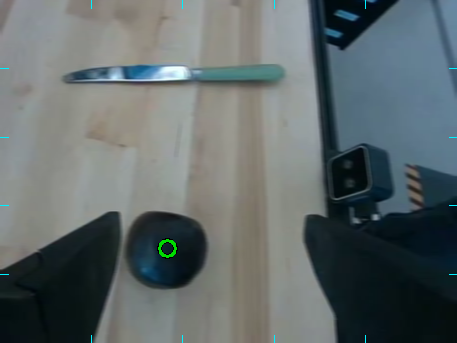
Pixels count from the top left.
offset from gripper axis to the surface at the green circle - Left: 2.2 cm, down: 5.7 cm
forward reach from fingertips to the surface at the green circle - 7.2 cm
